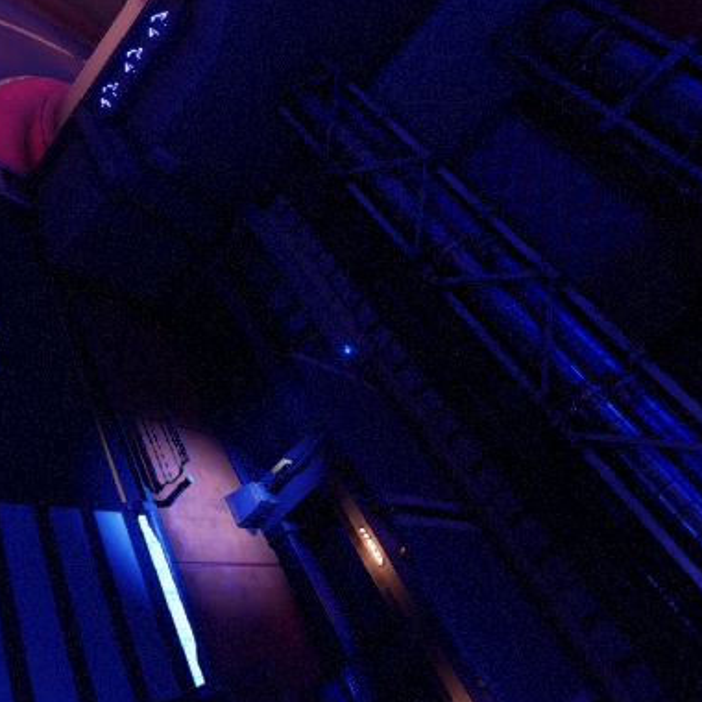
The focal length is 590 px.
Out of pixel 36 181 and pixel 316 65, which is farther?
pixel 36 181

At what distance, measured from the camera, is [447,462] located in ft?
47.0

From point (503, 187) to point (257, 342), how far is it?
31.2 ft

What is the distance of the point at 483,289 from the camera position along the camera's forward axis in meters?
13.7

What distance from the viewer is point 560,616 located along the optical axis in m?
11.8

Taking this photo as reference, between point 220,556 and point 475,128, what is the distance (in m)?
16.2

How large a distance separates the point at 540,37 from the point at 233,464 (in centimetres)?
1672

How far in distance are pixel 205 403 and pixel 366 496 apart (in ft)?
22.9

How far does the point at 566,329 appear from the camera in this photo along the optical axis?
13.3 metres

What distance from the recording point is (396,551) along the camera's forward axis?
15032 mm

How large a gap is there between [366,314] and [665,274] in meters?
9.76

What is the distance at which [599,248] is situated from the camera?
17581 mm

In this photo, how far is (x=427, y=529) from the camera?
10585 mm

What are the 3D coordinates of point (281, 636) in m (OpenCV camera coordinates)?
(-1.72, 7.20, 14.19)

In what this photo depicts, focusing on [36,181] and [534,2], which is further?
[36,181]

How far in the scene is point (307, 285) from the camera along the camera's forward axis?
61.8 ft

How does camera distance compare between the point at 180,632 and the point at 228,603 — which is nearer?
the point at 180,632

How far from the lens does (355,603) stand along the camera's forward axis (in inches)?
610

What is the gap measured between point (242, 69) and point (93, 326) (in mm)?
9113

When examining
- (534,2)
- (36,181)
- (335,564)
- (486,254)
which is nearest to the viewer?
(486,254)

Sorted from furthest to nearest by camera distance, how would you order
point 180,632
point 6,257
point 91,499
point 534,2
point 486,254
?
point 534,2
point 6,257
point 486,254
point 91,499
point 180,632

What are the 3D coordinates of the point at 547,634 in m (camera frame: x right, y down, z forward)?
(3.88, 5.61, 11.01)

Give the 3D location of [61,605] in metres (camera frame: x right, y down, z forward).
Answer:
(-5.49, 4.87, 10.92)
